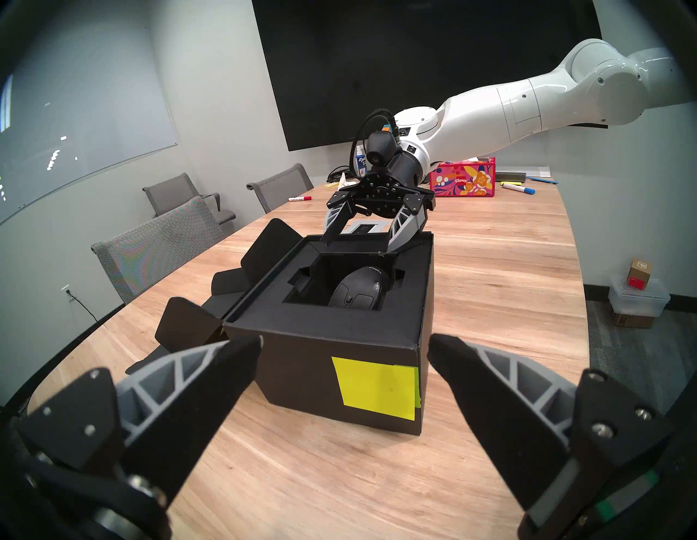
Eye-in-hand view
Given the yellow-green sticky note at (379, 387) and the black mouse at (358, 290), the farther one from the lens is the black mouse.
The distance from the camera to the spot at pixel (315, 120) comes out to 143.4 centimeters.
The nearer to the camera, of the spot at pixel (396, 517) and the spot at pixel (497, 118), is the spot at pixel (396, 517).
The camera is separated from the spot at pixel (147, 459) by 4.9 centimeters.
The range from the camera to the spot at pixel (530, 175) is 103.1 centimeters.
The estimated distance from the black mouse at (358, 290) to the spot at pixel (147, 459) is 29.5 centimeters.
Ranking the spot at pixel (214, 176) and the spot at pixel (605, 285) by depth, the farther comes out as the spot at pixel (214, 176).
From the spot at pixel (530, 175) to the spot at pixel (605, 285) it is 83.8 centimeters.
